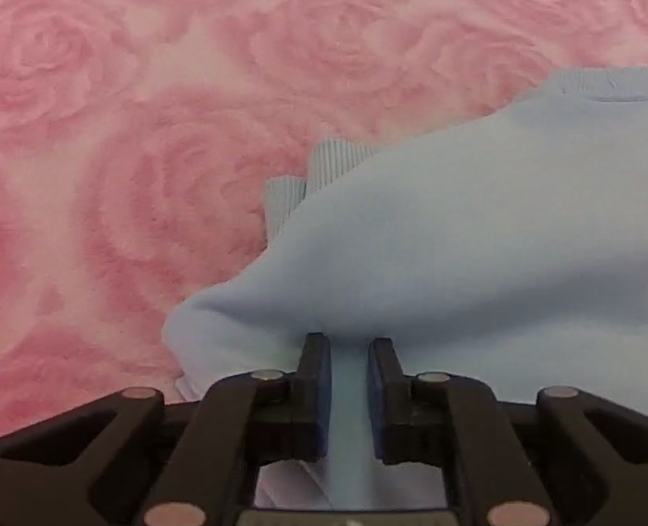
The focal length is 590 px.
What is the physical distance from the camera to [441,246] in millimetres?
161

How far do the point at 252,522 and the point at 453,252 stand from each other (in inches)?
4.40

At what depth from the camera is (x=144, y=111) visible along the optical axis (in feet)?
0.780

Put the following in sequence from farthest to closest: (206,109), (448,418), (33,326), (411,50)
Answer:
(411,50) > (206,109) > (33,326) > (448,418)

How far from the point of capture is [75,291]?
0.189 meters

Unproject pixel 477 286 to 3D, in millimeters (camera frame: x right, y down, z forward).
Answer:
(42, 7, 159)

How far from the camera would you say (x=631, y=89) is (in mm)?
217

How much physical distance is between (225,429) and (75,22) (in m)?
0.257

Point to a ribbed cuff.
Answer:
(335, 163)

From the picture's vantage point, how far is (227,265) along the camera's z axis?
0.203 metres

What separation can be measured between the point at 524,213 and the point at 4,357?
0.565 feet

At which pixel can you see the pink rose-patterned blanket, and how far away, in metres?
(44,61), 0.248 metres

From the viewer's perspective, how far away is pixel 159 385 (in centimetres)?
17.6

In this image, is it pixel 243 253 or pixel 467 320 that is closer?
pixel 467 320

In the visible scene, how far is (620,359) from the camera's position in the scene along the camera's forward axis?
0.166 meters

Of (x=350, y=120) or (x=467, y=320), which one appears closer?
(x=467, y=320)

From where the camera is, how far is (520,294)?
6.36 inches

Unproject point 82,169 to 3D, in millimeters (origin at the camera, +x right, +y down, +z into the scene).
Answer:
(-96, -36, 218)

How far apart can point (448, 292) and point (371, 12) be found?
7.88 inches
